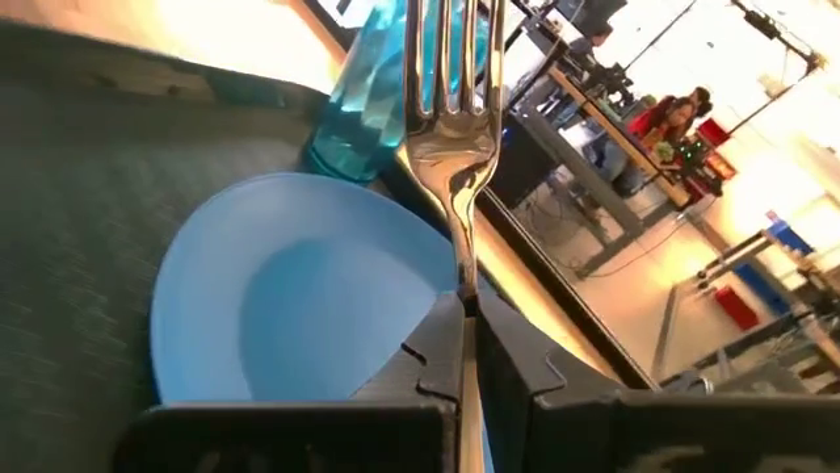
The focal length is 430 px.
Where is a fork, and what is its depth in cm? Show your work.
Position in the image: (453, 133)
Edges: (406, 154), (497, 157)
Size in the image = √((497 - 406)² + (157 - 154)²) = 91 px
Physical size ≈ 2.3 cm
Depth = focal length × physical size / size in the image = 430 × 2.3 / 91 = 10.9 cm
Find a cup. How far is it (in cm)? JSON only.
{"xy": [357, 135], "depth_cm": 32.0}
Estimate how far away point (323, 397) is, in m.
0.208
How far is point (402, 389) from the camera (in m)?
0.061
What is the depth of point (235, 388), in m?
0.183
